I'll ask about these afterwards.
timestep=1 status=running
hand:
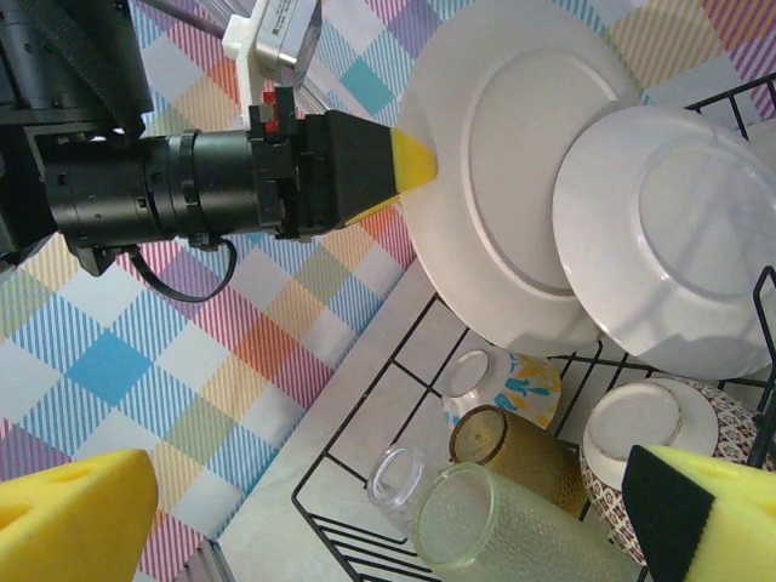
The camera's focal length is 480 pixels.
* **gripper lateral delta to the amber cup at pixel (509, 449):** 80 mm right
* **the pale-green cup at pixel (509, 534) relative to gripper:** 60 mm right, 134 mm down and 87 mm forward
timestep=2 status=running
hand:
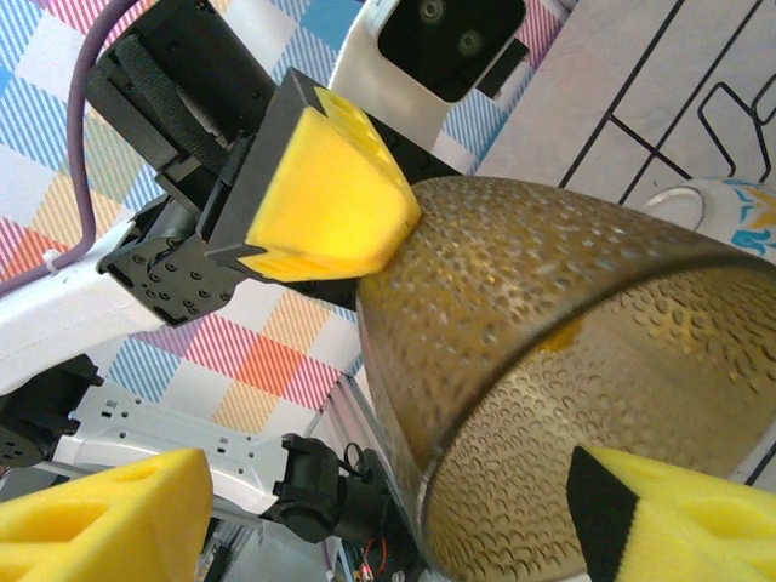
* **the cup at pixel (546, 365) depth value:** 121 mm
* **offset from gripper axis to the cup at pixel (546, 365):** 40 mm right and 3 mm up
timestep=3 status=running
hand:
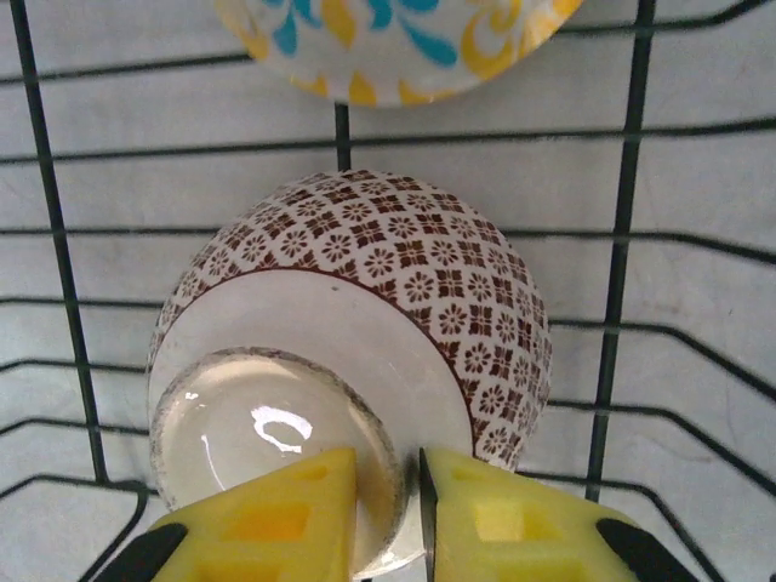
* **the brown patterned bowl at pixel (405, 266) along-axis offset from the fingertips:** 24 mm
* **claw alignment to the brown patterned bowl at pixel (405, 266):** 3 mm right and 34 mm up
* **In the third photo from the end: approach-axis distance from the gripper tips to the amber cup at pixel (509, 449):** 164 mm
